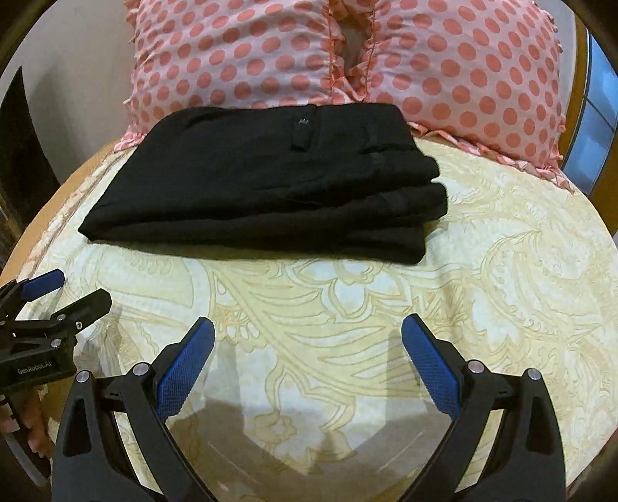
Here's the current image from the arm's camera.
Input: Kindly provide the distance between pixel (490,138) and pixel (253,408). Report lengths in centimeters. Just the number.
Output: 42.5
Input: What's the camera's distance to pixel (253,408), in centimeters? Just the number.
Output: 9.7
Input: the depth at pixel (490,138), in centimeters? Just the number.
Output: 25.5
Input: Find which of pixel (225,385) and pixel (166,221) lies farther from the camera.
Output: pixel (166,221)
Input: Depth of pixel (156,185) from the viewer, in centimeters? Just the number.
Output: 19.0
